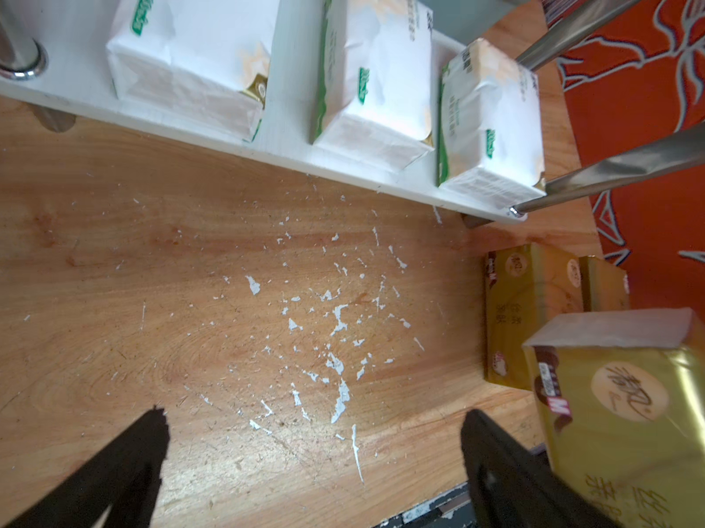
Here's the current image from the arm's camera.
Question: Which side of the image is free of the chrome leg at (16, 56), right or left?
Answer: Right

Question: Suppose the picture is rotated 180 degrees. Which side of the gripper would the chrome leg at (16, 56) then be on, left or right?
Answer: Right

